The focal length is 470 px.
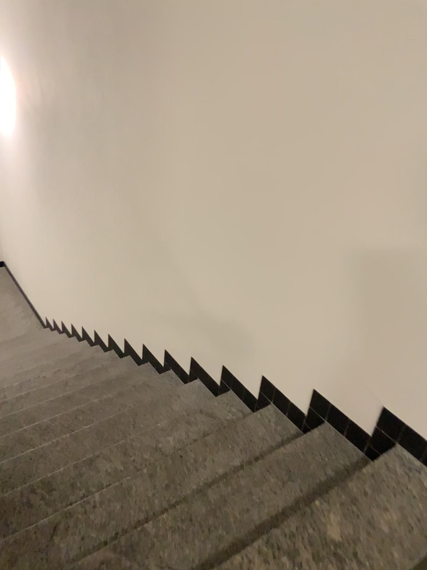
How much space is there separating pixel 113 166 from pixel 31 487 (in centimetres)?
200

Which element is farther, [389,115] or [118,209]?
[118,209]

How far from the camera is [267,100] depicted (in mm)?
1881

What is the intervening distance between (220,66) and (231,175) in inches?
18.5

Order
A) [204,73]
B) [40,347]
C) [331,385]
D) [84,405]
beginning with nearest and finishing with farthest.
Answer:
[331,385]
[204,73]
[84,405]
[40,347]

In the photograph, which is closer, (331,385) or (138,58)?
(331,385)

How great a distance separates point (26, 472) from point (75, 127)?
244cm

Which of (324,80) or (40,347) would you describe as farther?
(40,347)

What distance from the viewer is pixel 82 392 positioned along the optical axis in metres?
3.05

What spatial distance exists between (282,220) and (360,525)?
3.73 ft

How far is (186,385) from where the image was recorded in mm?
2869

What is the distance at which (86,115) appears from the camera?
3324mm

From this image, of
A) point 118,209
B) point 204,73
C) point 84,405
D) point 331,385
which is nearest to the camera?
point 331,385

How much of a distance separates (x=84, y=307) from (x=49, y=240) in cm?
91

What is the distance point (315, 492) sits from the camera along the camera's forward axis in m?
1.57

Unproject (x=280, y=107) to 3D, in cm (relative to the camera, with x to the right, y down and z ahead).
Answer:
(26, -67, 183)

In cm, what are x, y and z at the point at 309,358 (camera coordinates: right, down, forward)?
(41, 34, 202)

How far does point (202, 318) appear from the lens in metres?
2.69

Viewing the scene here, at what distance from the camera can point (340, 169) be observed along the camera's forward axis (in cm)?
167

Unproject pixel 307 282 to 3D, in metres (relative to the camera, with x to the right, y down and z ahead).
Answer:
(0.39, 0.02, 1.94)

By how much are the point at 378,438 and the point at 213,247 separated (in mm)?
1183

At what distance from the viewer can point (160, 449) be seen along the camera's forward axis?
210 centimetres

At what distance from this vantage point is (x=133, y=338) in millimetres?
3553
